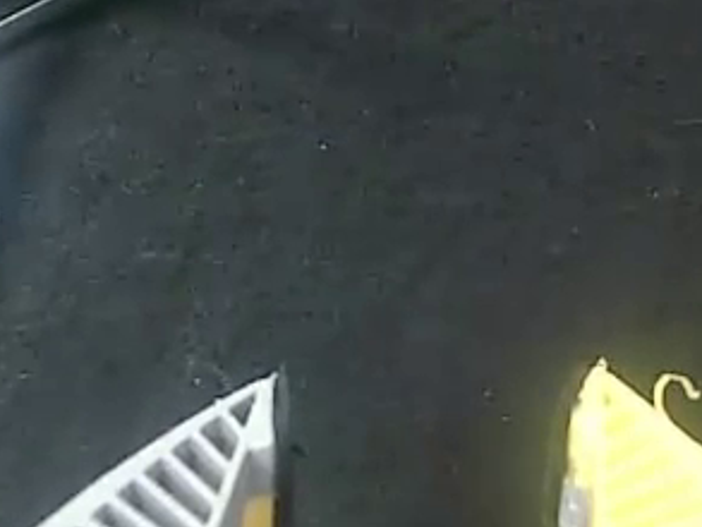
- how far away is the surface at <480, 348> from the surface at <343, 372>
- Approximately 25 mm.
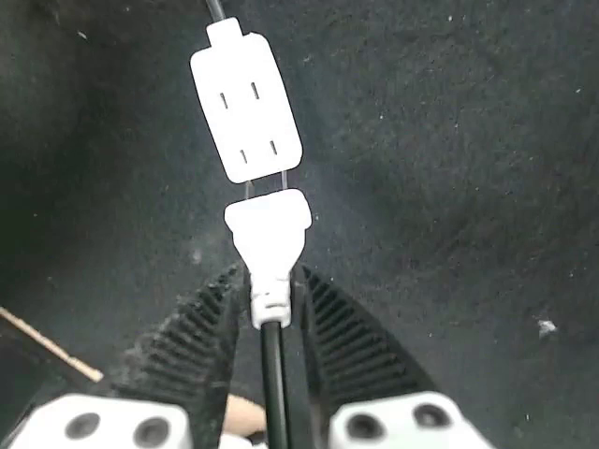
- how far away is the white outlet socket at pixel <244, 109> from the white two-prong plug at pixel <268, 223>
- Approximately 50 mm.
